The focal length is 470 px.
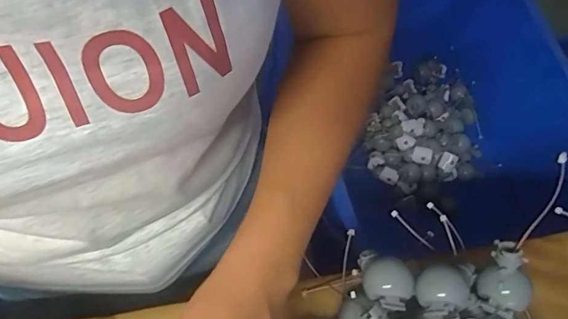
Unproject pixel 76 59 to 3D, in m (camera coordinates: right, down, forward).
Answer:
(-0.076, -0.037, 0.170)

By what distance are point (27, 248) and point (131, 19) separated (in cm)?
20.9

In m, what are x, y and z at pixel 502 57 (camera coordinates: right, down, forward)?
(0.379, -0.176, 0.813)

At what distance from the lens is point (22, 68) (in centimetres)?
16.7

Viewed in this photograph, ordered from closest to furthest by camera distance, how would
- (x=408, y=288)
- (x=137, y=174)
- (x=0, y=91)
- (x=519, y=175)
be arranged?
(x=0, y=91) < (x=137, y=174) < (x=408, y=288) < (x=519, y=175)

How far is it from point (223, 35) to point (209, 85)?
0.074 ft

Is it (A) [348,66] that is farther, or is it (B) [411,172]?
(B) [411,172]

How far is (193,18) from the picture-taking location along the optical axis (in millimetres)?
179

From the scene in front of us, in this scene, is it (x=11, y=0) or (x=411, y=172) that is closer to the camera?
(x=11, y=0)

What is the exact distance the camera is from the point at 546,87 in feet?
2.421

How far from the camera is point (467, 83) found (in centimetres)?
88.8

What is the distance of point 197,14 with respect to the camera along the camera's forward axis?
7.05 inches

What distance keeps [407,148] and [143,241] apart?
0.550m

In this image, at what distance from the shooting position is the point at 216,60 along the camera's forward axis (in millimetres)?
196

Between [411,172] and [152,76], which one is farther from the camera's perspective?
[411,172]

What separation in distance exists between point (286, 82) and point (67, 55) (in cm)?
16.9

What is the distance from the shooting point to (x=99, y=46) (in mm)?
168

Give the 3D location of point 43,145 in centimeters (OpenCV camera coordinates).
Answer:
(-9.7, -0.6, 18.8)

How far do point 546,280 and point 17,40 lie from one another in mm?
427

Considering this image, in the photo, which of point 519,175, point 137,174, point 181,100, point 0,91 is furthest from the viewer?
point 519,175

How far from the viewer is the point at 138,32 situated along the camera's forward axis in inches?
6.62

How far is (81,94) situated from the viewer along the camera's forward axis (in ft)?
0.595

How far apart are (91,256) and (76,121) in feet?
0.613
